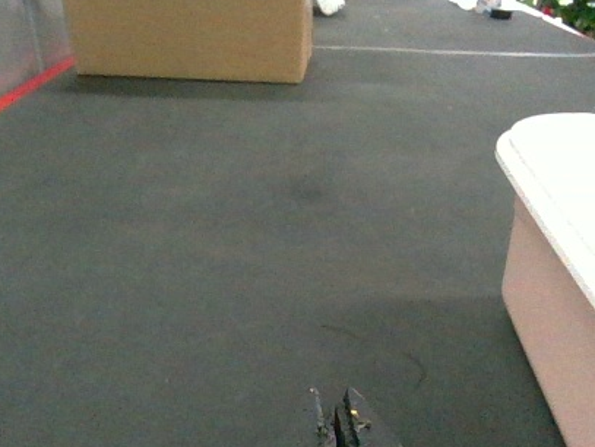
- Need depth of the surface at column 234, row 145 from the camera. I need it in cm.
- Around 86.5 centimetres.
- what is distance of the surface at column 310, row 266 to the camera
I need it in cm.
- 56.8 centimetres or so.
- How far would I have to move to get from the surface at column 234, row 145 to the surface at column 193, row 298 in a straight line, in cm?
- Close to 39.3 centimetres.
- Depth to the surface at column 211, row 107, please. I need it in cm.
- That's 103.2 centimetres.
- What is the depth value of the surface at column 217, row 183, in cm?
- 74.6 centimetres.
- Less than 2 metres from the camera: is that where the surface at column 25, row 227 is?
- Yes
